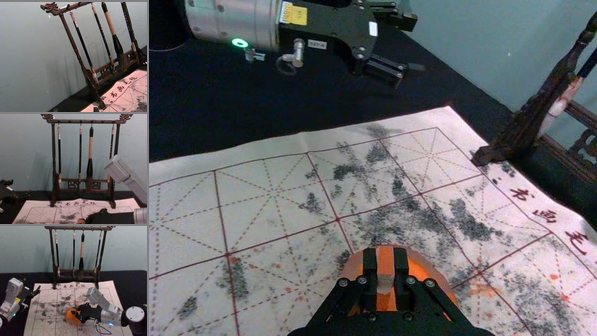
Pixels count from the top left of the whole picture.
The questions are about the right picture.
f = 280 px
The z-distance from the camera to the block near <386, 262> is 14.6 centimetres.
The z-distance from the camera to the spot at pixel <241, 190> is 27.3 centimetres.
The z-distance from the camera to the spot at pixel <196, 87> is 37.9 centimetres.
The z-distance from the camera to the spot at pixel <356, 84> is 45.7 centimetres.
